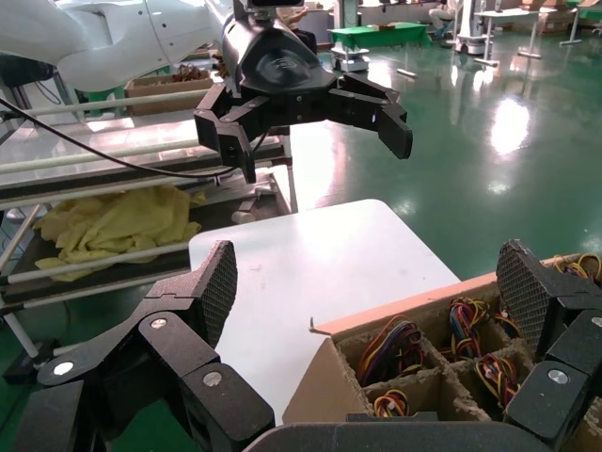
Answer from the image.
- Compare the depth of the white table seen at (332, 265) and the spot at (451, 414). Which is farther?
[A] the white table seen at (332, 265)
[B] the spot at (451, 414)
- [A] the white table seen at (332, 265)
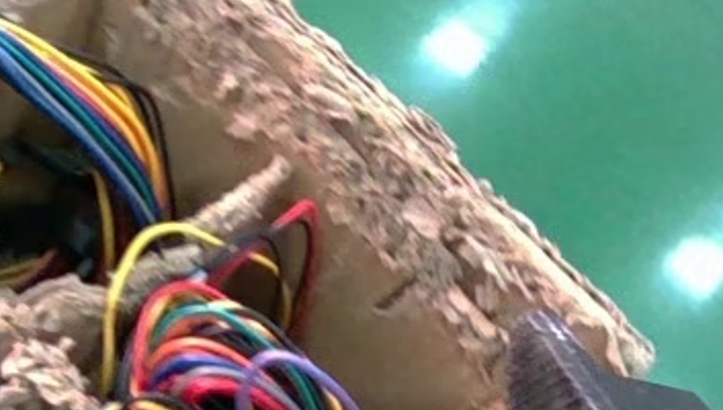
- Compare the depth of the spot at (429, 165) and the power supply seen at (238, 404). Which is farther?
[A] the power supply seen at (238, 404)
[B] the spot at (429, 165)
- [B] the spot at (429, 165)
